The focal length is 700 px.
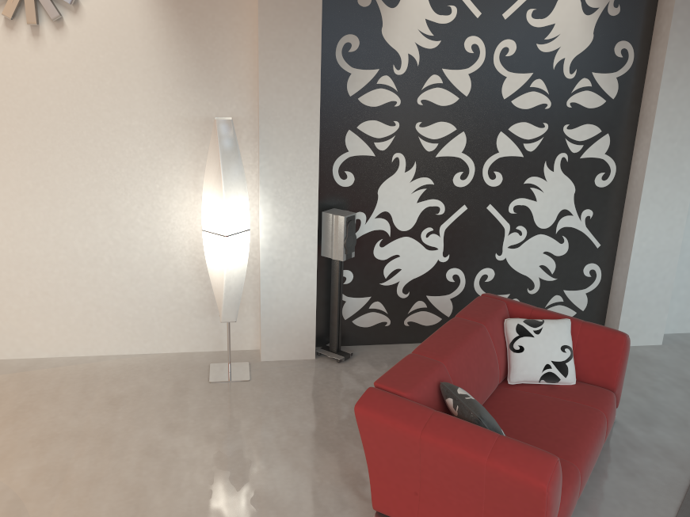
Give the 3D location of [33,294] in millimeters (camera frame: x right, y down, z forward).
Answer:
(-2195, 257, 4929)

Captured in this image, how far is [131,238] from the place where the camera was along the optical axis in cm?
491

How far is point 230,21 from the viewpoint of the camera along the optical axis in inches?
180

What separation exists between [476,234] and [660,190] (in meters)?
1.38

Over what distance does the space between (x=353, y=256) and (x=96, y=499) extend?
233 centimetres

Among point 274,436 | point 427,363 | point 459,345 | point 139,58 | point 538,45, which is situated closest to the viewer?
point 427,363

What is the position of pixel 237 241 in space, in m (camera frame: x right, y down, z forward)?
(-0.70, -0.11, 4.58)

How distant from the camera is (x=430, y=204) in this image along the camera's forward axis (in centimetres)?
518

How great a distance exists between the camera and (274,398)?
15.2 feet

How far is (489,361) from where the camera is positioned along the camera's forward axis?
4.00 m

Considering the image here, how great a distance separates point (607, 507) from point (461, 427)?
3.94 feet

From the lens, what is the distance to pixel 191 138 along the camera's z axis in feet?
15.6

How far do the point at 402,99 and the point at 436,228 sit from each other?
99 cm

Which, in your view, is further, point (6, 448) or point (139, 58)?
point (139, 58)

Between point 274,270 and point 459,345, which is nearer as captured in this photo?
point 459,345

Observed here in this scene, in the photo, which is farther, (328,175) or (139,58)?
(328,175)

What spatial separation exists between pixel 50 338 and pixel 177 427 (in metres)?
1.43

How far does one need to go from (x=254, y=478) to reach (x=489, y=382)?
1414 millimetres

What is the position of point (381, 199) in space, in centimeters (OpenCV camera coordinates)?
(26, -43, 511)

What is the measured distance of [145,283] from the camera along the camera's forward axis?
5031 millimetres

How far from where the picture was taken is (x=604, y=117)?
5182mm

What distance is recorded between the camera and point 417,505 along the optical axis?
10.6 feet

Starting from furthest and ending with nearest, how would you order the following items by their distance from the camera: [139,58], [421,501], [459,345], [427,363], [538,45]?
[538,45] > [139,58] > [459,345] > [427,363] > [421,501]
